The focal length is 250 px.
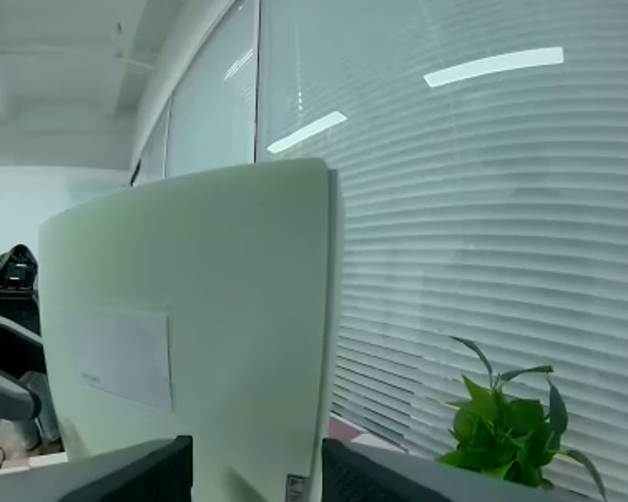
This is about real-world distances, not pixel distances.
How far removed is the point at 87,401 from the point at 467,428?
1.212ft

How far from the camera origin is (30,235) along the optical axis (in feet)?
6.276

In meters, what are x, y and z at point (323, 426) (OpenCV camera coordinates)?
(0.007, 0.074, 0.092)

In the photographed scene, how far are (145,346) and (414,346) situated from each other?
432 millimetres

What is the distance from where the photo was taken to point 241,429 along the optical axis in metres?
0.090

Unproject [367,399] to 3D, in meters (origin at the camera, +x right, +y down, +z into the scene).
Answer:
(0.122, 0.293, 0.459)

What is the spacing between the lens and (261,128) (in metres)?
0.785

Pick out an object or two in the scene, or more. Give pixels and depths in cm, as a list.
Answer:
- box [191,374]: 9.5 cm

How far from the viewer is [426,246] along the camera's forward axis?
0.436 metres

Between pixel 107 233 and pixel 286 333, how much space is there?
0.365ft

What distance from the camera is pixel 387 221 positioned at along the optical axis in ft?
1.604

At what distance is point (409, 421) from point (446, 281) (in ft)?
0.837

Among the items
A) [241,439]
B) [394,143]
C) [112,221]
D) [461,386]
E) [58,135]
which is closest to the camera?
[241,439]

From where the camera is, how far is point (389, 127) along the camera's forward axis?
1.638ft

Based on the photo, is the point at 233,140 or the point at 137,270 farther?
the point at 233,140

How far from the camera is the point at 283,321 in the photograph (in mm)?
99

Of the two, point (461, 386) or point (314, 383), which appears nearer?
point (314, 383)

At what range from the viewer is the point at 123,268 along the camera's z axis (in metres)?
0.106
